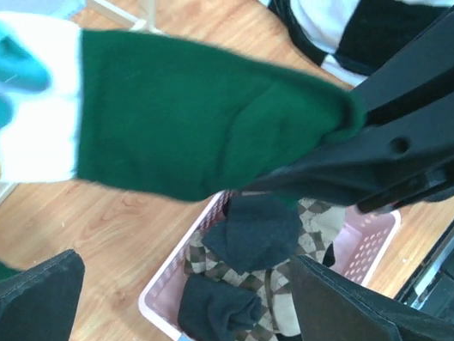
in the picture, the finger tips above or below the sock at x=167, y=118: below
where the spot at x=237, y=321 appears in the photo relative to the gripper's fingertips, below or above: below
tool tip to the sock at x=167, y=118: 6.4 cm
